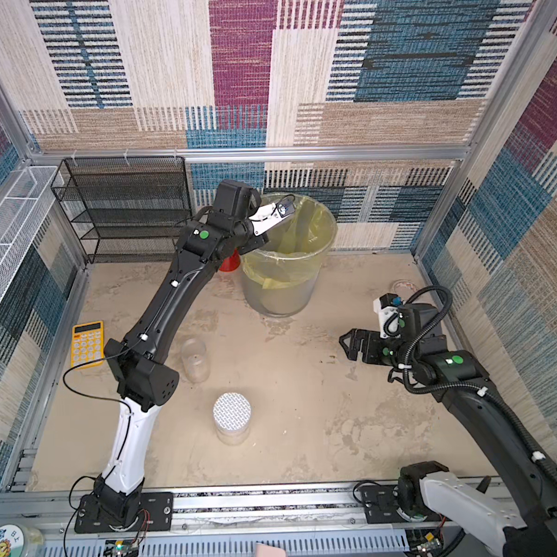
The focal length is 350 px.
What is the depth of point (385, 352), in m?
0.688
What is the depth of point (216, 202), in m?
0.609
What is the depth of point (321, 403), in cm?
90.6
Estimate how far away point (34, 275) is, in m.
0.991
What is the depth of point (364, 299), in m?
1.120
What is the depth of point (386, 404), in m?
0.902
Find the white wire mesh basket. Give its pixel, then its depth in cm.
(34, 190), 93.4 cm
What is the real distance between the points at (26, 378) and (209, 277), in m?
0.678
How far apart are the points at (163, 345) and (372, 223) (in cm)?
91.7
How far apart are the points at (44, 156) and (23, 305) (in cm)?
40.0
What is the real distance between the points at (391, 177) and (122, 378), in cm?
93.2
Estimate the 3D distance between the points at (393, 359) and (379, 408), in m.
0.290
